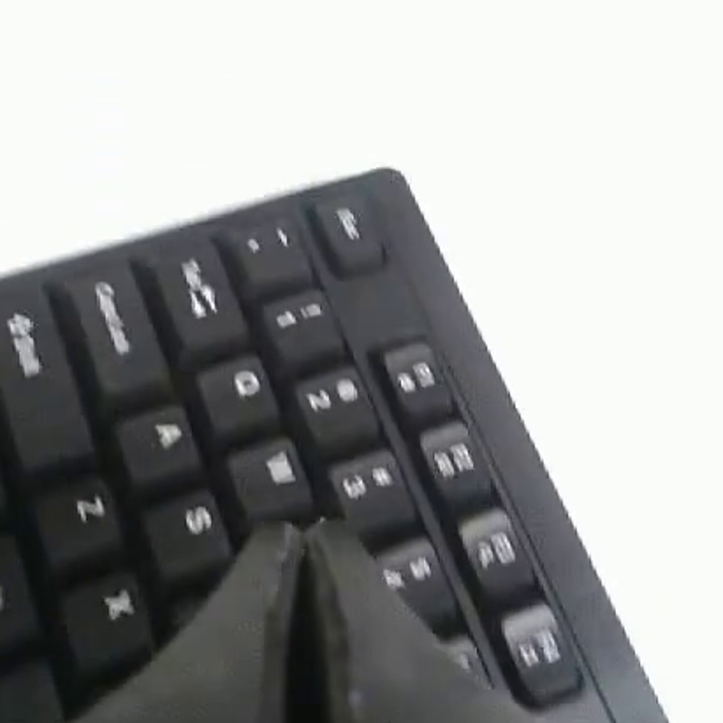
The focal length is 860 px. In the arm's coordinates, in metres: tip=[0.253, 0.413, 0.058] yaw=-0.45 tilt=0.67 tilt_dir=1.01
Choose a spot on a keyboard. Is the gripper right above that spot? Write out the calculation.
Keyboard: at (55, 444)
Spot straight below the gripper: (261, 642)
Error right in the picture ≈ -0.045 m
Error up in the picture ≈ 0.037 m
Picture right, in the arm's axes = (cos(yaw), sin(yaw)) = (cos(-0.45), sin(-0.45)) = (0.900, -0.435)
Picture up, in the arm's axes = (-sin(yaw), cos(yaw)) = (0.435, 0.900)
Move = error right × picture right + error up × picture up = -0.045 × (0.900, -0.435) + 0.037 × (0.435, 0.900) = (-0.024, 0.053) m
New position = tip + move = (0.253, 0.413) + (-0.024, 0.053) = (0.229, 0.466) m
Distance to move = √((-0.024)² + 0.053²) = 0.058 m
Lined up (within 0.02 m)? 0.058 ≥ 0.02, so no
